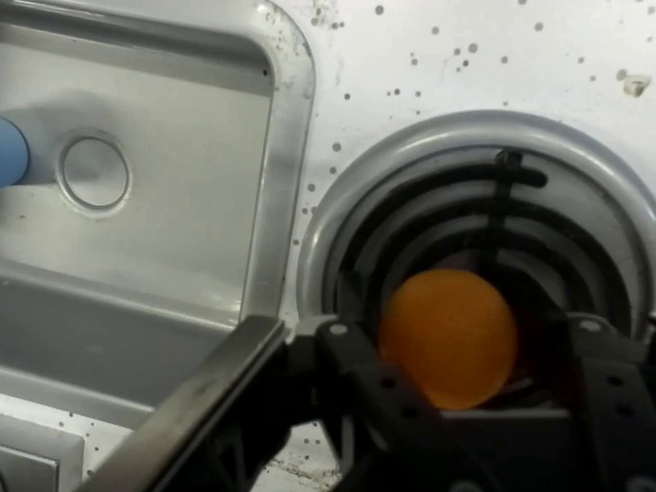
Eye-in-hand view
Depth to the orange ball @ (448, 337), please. The camera is 5.3 in from the orange ball @ (448, 337).
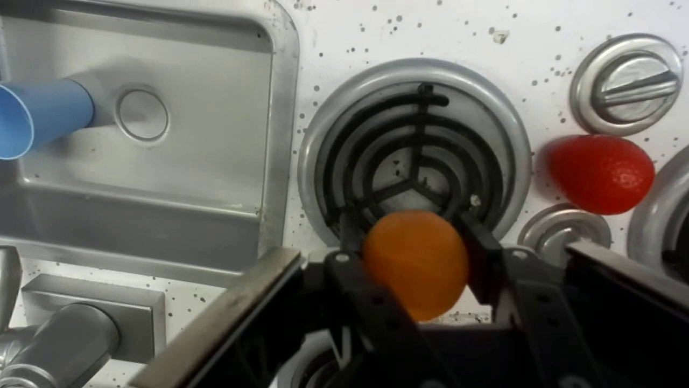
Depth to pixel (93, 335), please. The camera is 10.4 in from pixel (93, 335).
